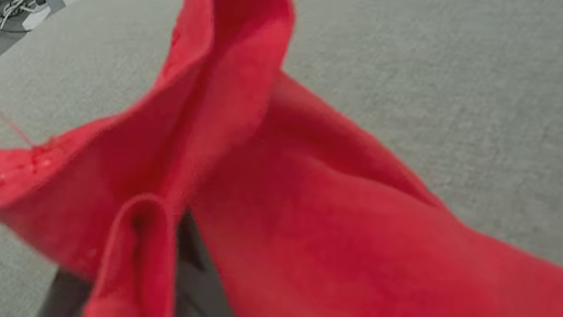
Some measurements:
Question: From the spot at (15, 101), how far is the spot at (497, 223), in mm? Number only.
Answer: 323

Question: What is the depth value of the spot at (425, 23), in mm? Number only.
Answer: 323

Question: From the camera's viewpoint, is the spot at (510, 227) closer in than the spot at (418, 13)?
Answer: yes

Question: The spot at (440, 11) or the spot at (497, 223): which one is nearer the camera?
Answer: spot at (497, 223)

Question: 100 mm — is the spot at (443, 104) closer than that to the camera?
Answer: no

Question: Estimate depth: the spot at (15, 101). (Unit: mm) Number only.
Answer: 374

